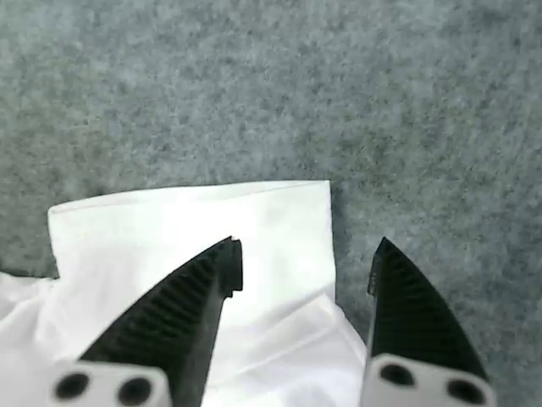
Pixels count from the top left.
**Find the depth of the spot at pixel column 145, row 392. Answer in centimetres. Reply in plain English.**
The range from the camera to the spot at pixel column 145, row 392 is 7.3 centimeters.

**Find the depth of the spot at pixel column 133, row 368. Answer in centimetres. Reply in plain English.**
The range from the camera to the spot at pixel column 133, row 368 is 7.7 centimeters.

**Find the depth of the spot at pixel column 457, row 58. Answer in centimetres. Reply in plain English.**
The range from the camera to the spot at pixel column 457, row 58 is 13.1 centimeters.

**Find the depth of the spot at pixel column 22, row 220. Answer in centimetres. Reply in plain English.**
The range from the camera to the spot at pixel column 22, row 220 is 16.0 centimeters.

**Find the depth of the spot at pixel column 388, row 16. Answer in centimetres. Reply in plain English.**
The range from the camera to the spot at pixel column 388, row 16 is 12.9 centimeters.

